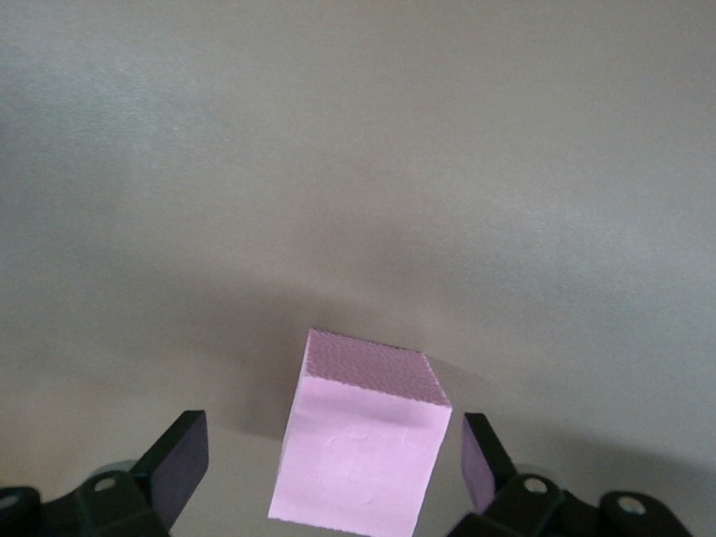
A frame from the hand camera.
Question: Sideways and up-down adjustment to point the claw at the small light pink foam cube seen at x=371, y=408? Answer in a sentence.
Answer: The gripper is lined up with the small light pink foam cube seen at x=371, y=408 once it moves 0.6 inches right and 0.4 inches up.

